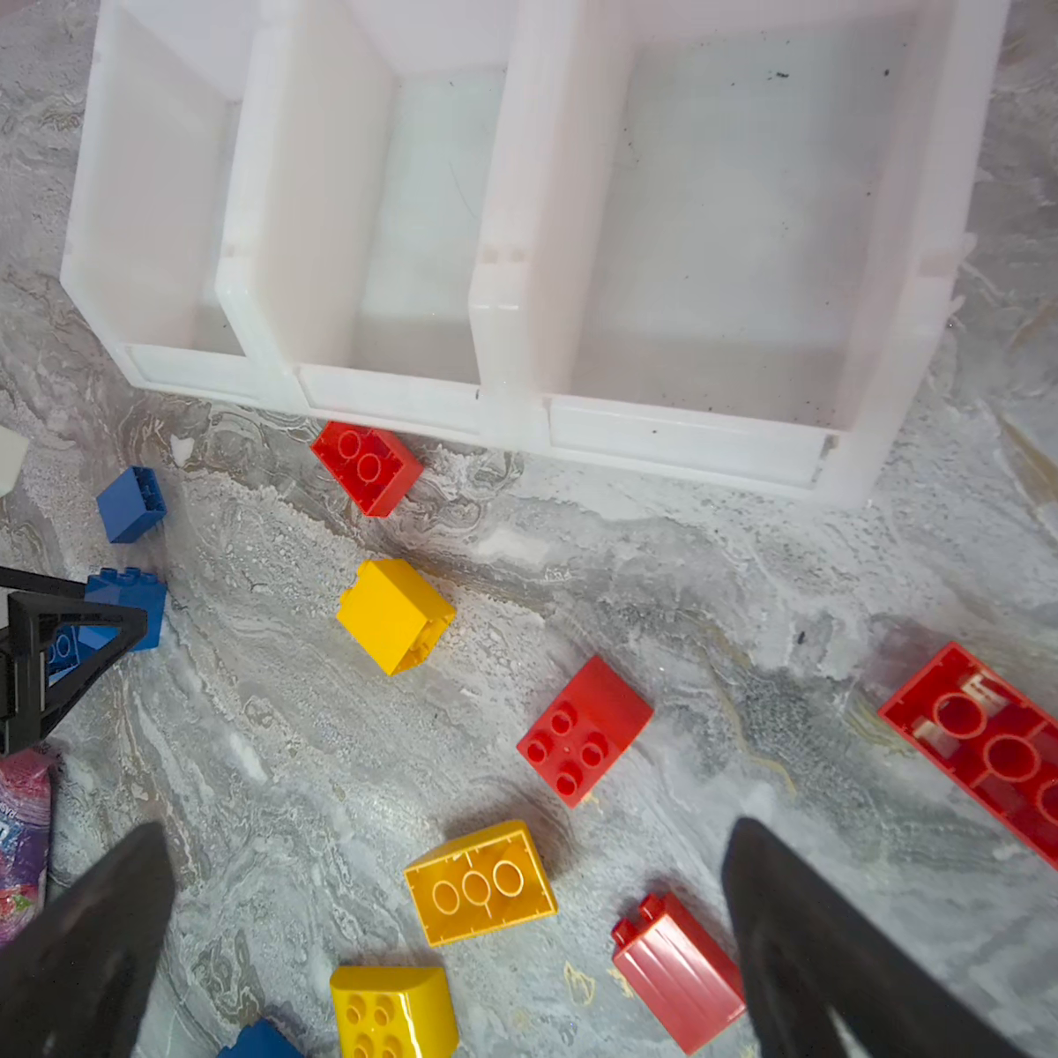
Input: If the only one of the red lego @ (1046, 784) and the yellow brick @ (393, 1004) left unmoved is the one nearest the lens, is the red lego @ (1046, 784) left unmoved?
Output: Yes
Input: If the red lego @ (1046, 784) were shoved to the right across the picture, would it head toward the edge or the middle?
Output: The edge
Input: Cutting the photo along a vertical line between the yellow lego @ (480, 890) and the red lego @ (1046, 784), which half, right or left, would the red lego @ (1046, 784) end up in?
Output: Right
